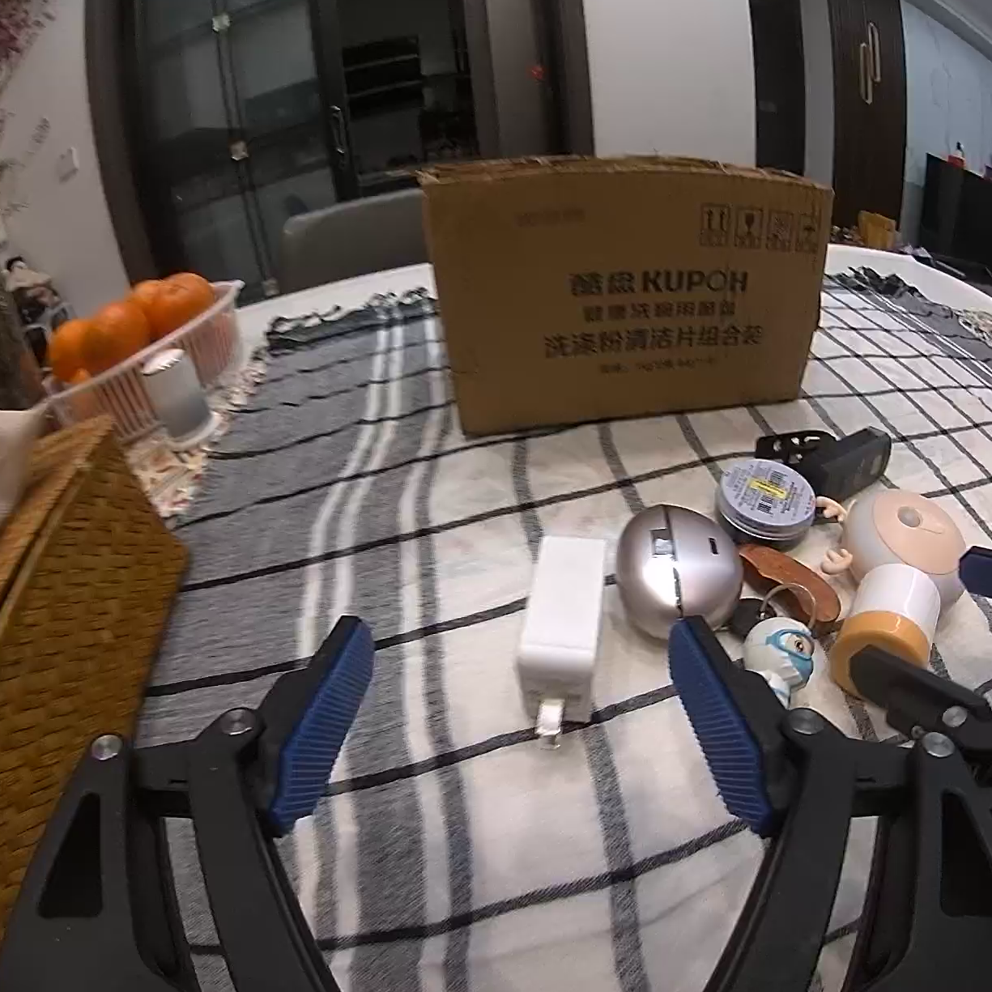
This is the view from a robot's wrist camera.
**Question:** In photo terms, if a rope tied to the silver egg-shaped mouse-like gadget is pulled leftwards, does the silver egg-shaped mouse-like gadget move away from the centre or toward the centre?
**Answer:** Toward the centre

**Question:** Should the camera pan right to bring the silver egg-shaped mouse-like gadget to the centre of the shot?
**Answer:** Yes

